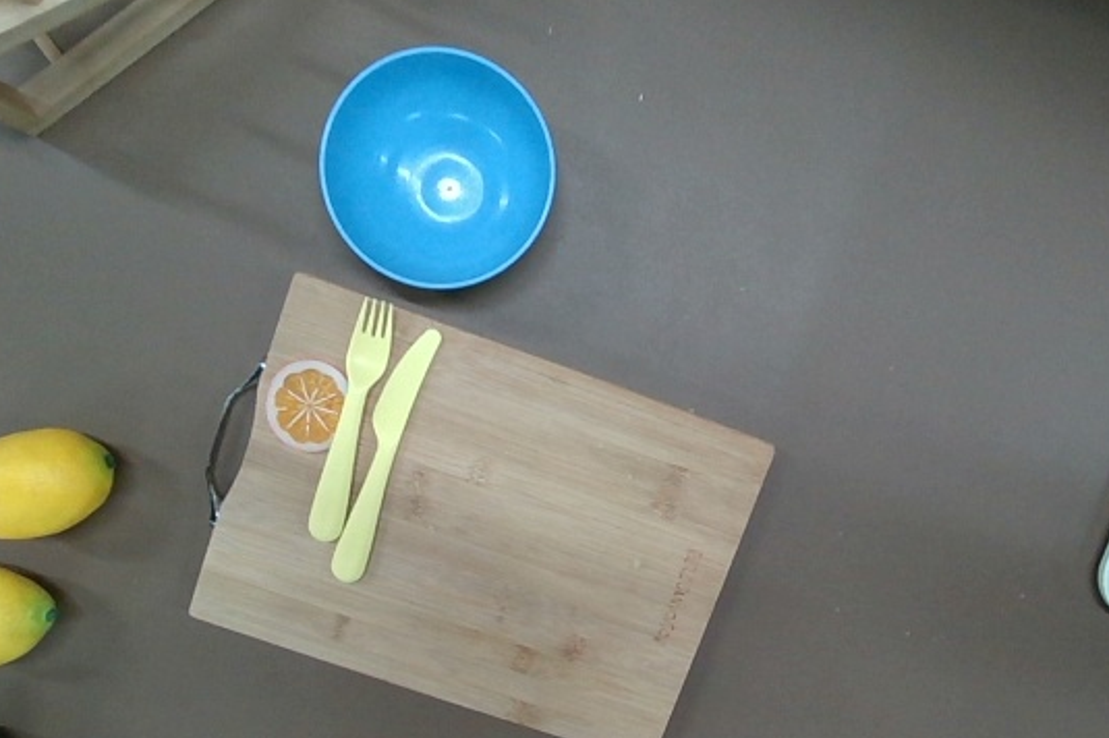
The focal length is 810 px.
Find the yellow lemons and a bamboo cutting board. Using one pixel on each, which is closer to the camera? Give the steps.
Yellow lemons: at (34, 481), depth ≈ 47.6 cm
Bamboo cutting board: at (515, 566), depth ≈ 53.6 cm
Depths: 47.6 < 53.6
Closer to the camera: yellow lemons
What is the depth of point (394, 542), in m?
0.529
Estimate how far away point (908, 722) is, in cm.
57.8
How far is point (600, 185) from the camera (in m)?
0.519
